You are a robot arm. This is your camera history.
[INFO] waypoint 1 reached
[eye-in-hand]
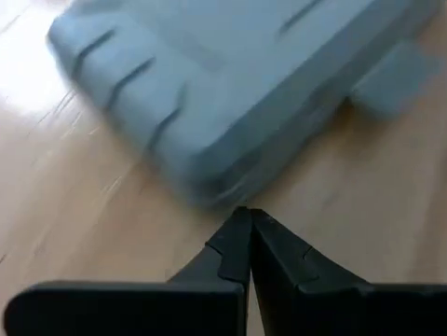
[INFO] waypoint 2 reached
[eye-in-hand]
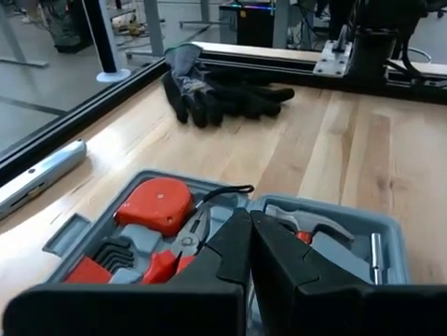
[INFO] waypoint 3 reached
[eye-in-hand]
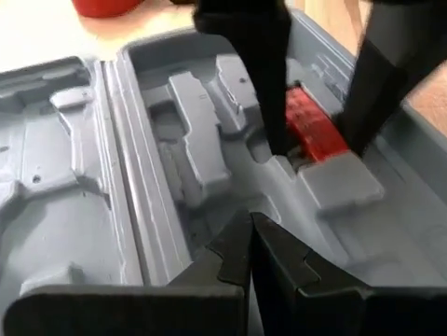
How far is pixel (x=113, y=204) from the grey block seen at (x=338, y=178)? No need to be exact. About 4 inches
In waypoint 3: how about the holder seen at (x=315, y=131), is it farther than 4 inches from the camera Yes
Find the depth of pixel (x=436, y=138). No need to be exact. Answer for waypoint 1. About 6 inches
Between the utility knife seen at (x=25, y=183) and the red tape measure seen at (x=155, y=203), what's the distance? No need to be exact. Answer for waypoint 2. About 6 inches
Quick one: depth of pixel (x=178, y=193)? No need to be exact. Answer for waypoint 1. About 6 inches
